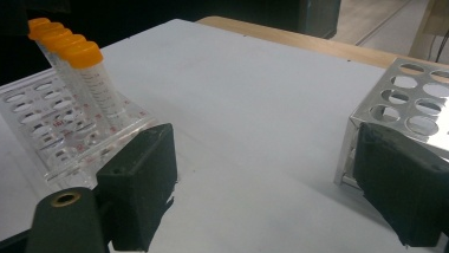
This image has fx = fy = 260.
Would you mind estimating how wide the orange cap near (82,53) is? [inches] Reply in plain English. The true width of the orange cap near (82,53) is 0.8 inches.
